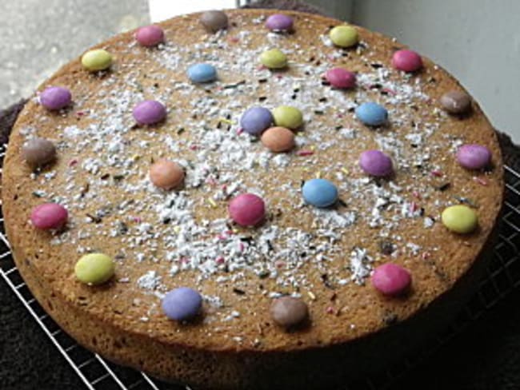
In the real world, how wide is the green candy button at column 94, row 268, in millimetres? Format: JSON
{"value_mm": 15}
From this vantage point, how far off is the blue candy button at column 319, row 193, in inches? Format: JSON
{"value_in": 20.2}
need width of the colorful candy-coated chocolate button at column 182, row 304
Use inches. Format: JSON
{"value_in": 0.6}
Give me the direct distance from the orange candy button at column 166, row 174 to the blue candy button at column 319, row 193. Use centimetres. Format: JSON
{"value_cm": 6.3}
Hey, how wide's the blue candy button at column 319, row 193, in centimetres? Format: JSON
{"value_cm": 1.5}
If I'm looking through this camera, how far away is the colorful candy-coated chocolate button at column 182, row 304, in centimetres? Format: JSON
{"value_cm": 47.7}
